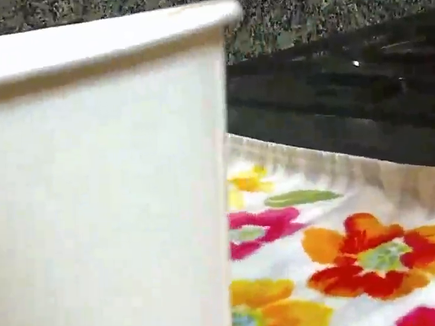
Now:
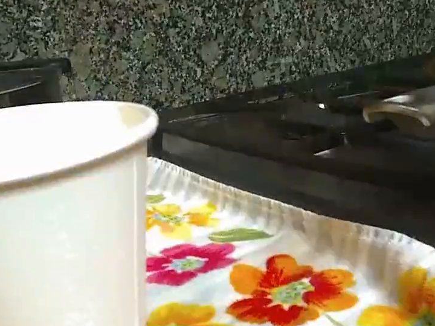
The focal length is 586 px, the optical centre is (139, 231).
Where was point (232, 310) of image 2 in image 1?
[315, 283]
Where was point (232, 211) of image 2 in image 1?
[287, 172]
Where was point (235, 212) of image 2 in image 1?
[290, 173]
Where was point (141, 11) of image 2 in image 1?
out of view
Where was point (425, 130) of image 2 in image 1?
out of view
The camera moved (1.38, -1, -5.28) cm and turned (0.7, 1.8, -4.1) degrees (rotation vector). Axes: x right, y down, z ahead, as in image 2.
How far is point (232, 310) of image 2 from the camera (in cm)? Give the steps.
In image 1: (315, 283)
Lens distortion: small
Corrected for the turn = (315, 283) rotated by (-0.7, -1.8, 4.1) degrees = (291, 301)
Disparity in x = 291 - 232 = 59 px
Pixels from centre = 291 - 139 = 152 px
Depth = (focal length * move right - pixels from centre * move ahead) / disparity = (586 * 1.38 - 152 * (-5.28)) / 59 = (808.68 - (-802.56)) / 59 = 1611.24 / 59 = 27.3 cm
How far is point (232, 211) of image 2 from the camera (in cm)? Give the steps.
In image 1: (287, 172)
Lens distortion: small
Corrected for the turn = (287, 172) rotated by (-0.7, -1.8, 4.1) degrees = (271, 190)
Disparity in x = 271 - 232 = 39 px
Pixels from centre = 271 - 139 = 132 px
Depth = (focal length * move right - pixels from centre * move ahead) / disparity = (586 * 1.38 - 132 * (-5.28)) / 39 = (808.68 - (-696.96)) / 39 = 1505.64 / 39 = 38.6 cm
